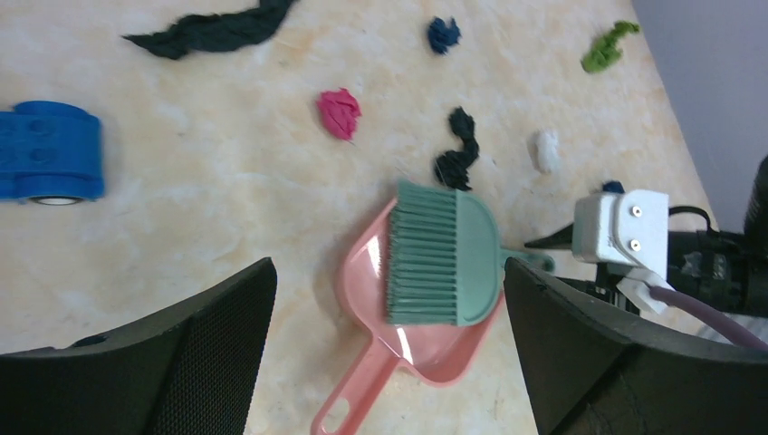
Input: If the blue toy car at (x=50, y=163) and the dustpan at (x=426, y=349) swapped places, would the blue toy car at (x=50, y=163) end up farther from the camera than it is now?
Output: yes
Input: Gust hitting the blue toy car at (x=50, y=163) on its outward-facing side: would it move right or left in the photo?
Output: right
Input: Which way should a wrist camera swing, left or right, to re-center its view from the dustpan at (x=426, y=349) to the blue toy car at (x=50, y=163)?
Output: left
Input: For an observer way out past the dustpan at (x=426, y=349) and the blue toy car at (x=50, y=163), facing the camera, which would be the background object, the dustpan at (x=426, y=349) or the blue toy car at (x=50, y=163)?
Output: the blue toy car
